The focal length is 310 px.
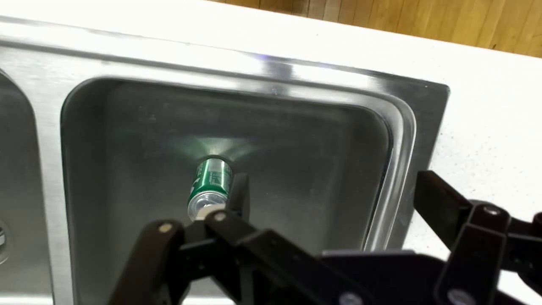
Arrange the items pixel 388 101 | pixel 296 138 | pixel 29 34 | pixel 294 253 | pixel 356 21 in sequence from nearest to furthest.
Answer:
pixel 294 253
pixel 29 34
pixel 388 101
pixel 296 138
pixel 356 21

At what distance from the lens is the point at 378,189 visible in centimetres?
39.1

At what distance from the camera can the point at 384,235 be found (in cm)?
40.6

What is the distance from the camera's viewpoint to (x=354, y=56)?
1.039 ft

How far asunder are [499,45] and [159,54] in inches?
58.24

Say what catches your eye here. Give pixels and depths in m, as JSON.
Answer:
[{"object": "can", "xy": [214, 178], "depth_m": 0.430}]

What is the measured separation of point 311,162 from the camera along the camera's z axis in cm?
48.1

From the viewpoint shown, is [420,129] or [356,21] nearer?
[420,129]

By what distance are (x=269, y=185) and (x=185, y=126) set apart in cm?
15.6

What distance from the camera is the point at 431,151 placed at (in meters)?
0.37

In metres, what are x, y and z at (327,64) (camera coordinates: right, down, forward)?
(0.055, -0.090, 0.314)

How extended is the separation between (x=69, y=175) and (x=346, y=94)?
31.1 centimetres

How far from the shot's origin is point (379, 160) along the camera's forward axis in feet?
1.26

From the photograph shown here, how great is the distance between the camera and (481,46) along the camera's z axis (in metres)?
1.27

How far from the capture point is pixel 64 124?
315 millimetres

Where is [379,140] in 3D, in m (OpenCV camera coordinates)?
(0.129, -0.016, 0.380)

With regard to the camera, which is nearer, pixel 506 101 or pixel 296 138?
pixel 506 101

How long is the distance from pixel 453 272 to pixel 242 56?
264 mm
